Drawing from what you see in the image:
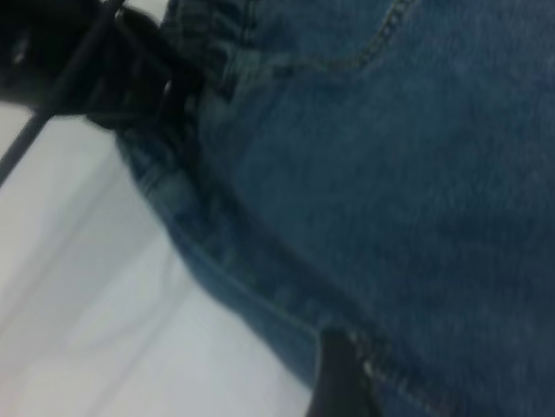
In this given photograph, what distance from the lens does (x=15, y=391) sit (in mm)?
358

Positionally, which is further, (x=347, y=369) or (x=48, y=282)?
(x=48, y=282)

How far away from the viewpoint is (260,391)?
302mm

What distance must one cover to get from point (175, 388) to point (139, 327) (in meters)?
0.04

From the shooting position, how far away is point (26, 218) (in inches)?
15.84

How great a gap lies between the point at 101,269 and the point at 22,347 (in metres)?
0.06

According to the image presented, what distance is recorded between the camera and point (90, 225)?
1.243ft

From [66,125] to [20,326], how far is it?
5.16 inches

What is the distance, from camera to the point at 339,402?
9.9cm

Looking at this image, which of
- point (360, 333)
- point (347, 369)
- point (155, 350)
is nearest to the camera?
point (347, 369)

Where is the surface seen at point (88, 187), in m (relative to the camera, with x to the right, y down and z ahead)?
(-0.114, -0.012, 0.391)

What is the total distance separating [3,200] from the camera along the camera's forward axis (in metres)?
0.42

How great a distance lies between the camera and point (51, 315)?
1.194 feet

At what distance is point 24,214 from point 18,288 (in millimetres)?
48

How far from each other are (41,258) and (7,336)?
48 millimetres

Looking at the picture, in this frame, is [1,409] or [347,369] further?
[1,409]

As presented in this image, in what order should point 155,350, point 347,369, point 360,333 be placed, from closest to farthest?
point 347,369 < point 360,333 < point 155,350

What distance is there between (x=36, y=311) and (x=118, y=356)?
0.07m

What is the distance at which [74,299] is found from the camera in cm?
36.2

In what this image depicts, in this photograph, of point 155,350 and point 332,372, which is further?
point 155,350

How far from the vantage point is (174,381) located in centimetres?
31.8

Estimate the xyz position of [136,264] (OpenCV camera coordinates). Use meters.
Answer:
(-0.076, 0.031, 0.354)

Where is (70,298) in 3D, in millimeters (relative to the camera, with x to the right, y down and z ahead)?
(-115, 50, 363)
